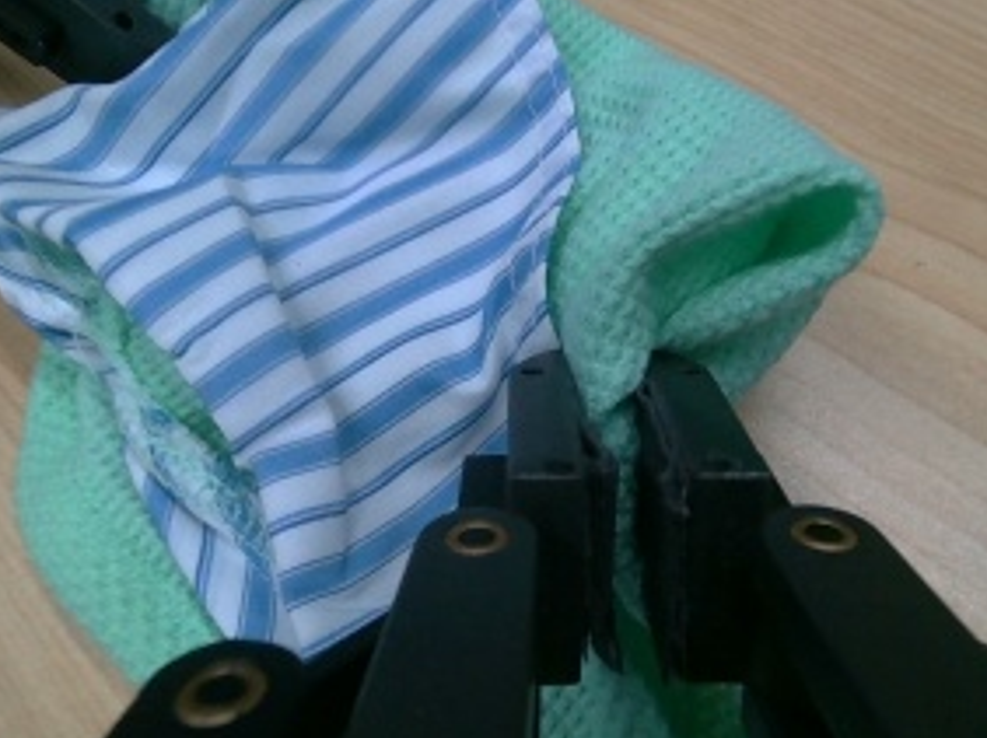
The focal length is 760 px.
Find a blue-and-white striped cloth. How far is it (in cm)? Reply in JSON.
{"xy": [299, 190], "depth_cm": 11.6}
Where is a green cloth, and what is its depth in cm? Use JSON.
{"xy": [722, 211], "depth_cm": 8.8}
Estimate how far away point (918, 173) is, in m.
0.145
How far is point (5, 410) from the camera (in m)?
0.133
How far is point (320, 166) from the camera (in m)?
0.118
